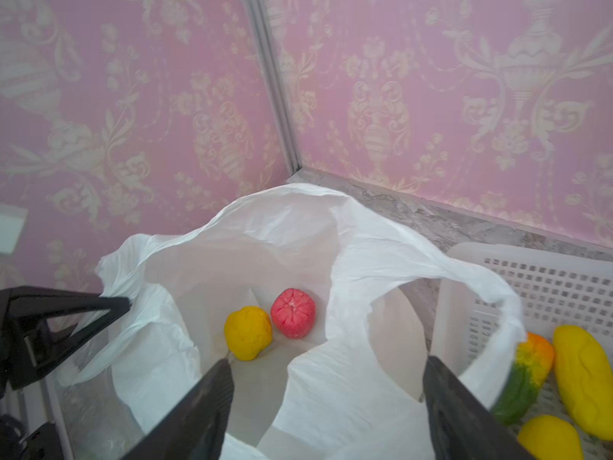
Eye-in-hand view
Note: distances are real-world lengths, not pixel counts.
Find the distance between point (482, 124) and point (554, 260). -> 27.0 cm
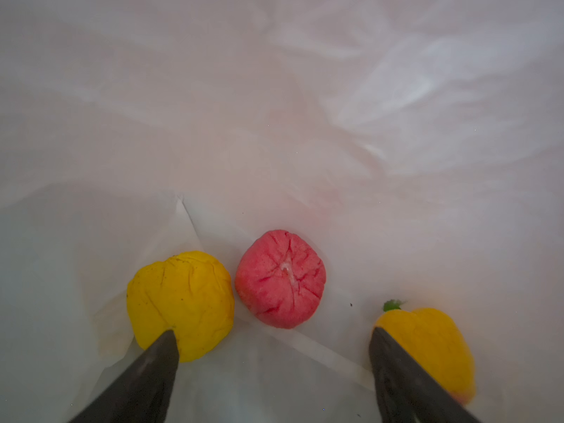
Find the distance between point (531, 169) and point (386, 130). -> 23.0 cm
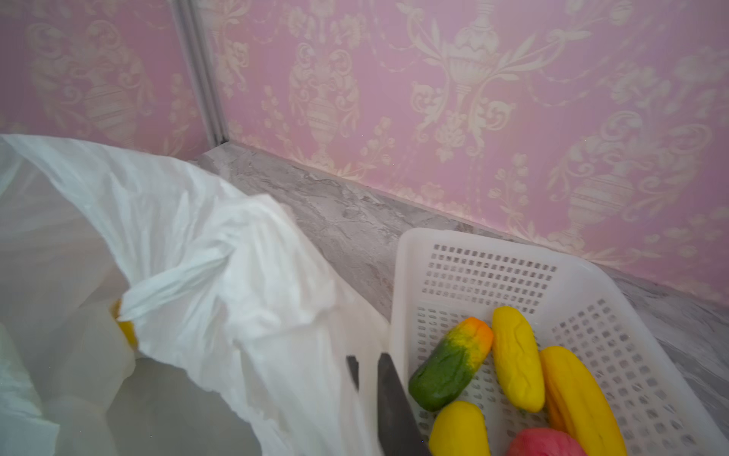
Find the distance between point (213, 156) and point (490, 191). -> 64.3 cm
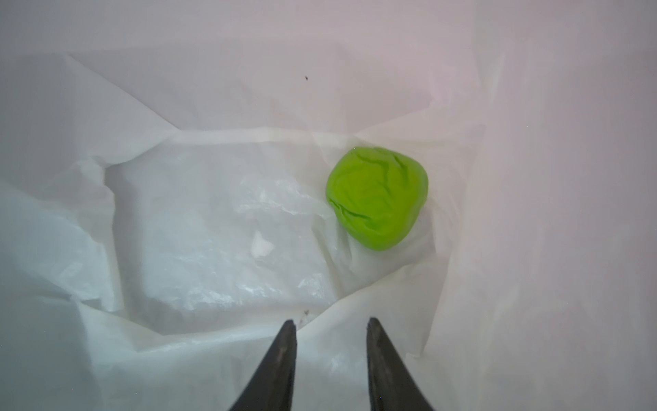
Find the distance between point (111, 61) and point (482, 201). -> 41.1 cm
